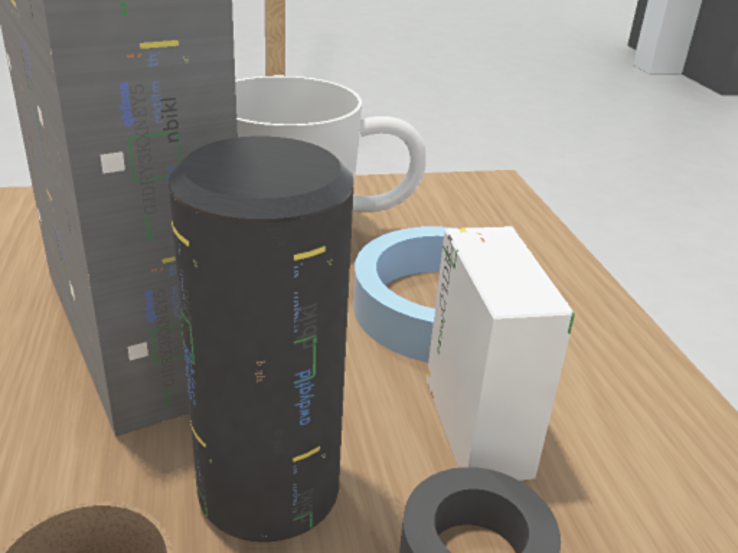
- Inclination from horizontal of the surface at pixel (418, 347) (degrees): 90°
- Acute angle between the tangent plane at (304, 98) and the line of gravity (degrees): 1°
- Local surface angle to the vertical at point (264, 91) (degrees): 1°
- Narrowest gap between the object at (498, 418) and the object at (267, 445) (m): 0.049 meters
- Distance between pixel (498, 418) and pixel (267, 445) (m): 0.089 meters
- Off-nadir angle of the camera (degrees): 59°
